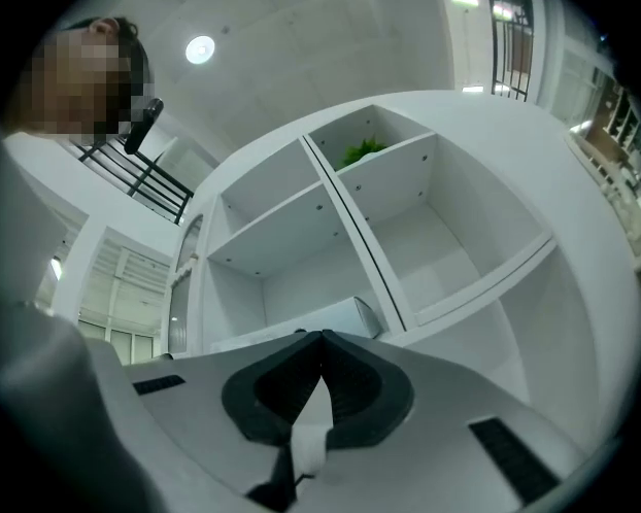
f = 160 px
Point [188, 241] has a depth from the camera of 51.0 centimetres.
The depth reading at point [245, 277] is 51.6 centimetres.
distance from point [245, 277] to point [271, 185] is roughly 37.7 centimetres
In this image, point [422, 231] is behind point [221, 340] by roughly 8.8 centimetres.
